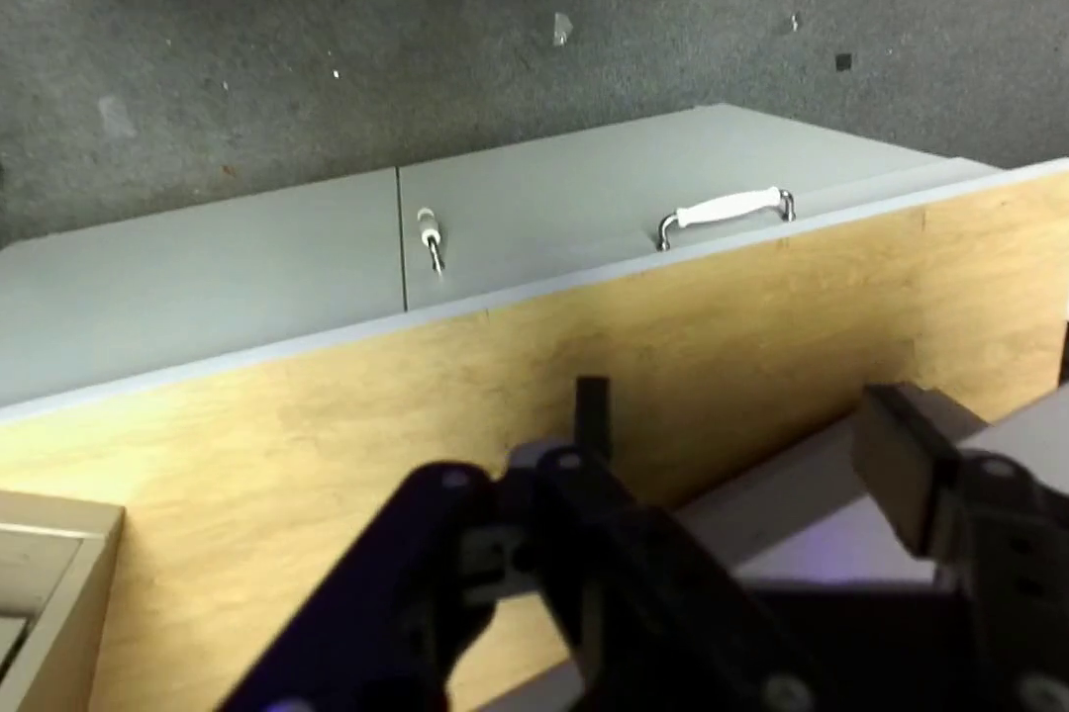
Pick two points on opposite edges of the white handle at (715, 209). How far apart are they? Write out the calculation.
Physical size ≈ 10.3 cm
Opposite edges: (676, 218), (781, 195)
Size in the image = √((781 - 676)² + (218 - 195)²) = 107 px
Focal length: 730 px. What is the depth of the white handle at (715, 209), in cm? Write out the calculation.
Distance from the camera = focal length · physical size / size in the image = 730 · 10.3 / 107 = 70.3 cm
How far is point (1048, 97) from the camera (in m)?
1.665
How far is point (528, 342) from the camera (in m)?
0.553
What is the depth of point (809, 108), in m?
1.549
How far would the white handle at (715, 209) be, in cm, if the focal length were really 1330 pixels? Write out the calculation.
Distance from the camera = focal length · physical size / size in the image = 1330 · 10.3 / 107 = 128.0 cm
